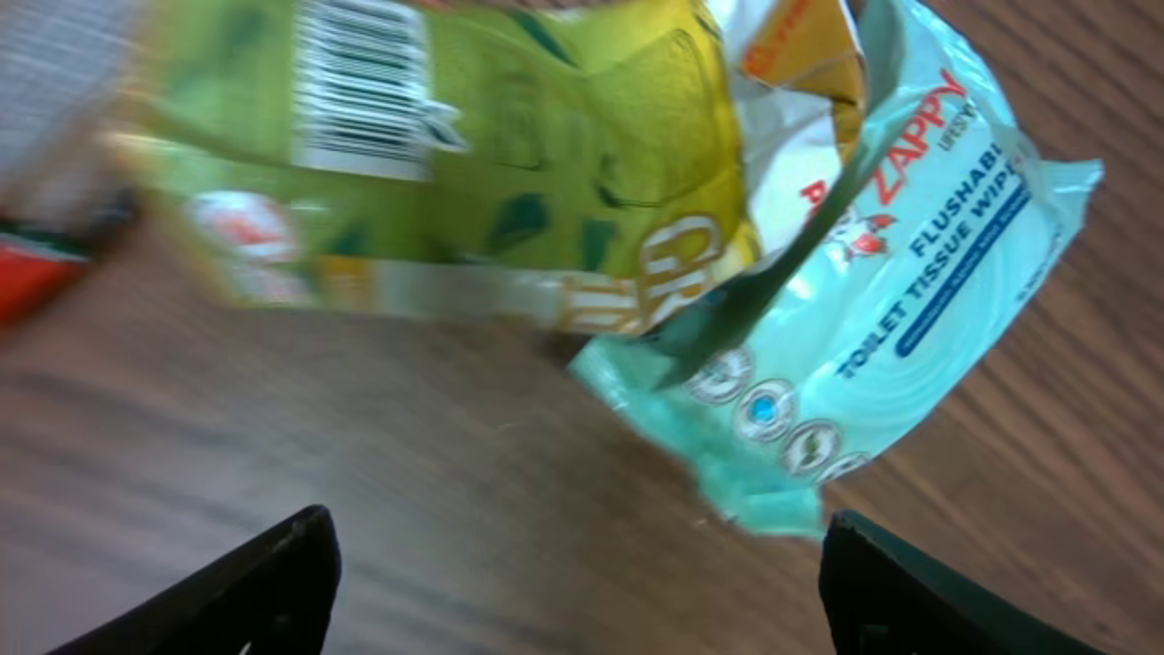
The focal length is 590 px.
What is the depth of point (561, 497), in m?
0.16
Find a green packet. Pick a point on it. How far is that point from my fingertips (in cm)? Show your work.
Where the fingertips would meet: at (575, 541), depth ≈ 9.5 cm
Green packet: at (895, 306), depth ≈ 12.1 cm
Forward = object depth - fingertip depth = 12.1 - 9.5 = 2.6 cm
Right of the fingertips ≈ 6.6 cm
Down from the fingertips ≈ -3.9 cm
Straight-line distance = sqrt(forward^2 + right^2 + down^2) = sqrt(2.6^2 + 6.6^2 + (-3.9)^2) = 8.1 cm
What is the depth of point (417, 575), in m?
0.16
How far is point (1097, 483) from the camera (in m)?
0.17
